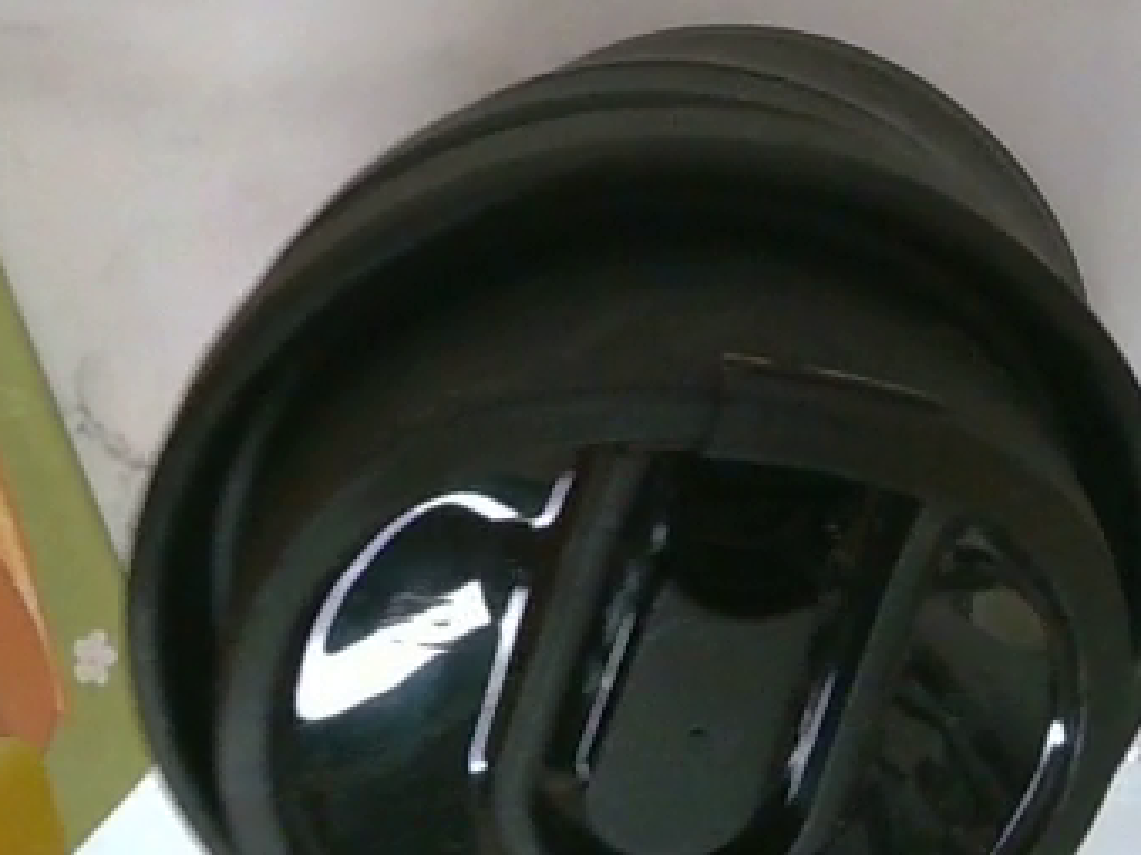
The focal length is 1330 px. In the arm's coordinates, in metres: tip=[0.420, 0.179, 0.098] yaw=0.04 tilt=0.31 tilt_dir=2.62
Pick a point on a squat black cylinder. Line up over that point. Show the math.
Squat black cylinder: at (654, 577)
Spot straight below the gripper: (671, 734)
Offset right in the picture: about -0.001 m
Offset up in the picture: about 0.013 m
Picture right, in the arm's axes = (cos(yaw), sin(yaw)) = (cos(0.04), sin(0.04)) = (0.999, 0.040)
Picture up, in the arm's axes = (-sin(yaw), cos(yaw)) = (-0.040, 0.999)
Move = offset right * picture right + offset up * picture up = -0.001 * (0.999, 0.040) + 0.013 * (-0.040, 0.999) = (-0.002, 0.013) m
New position = tip + move = (0.420, 0.179) + (-0.002, 0.013) = (0.418, 0.192) m
Length of the move = sqrt((-0.002)^2 + 0.013^2) = 0.013 m
Lined up to begin with (within 0.02 m)? 0.013 < 0.02, so yes
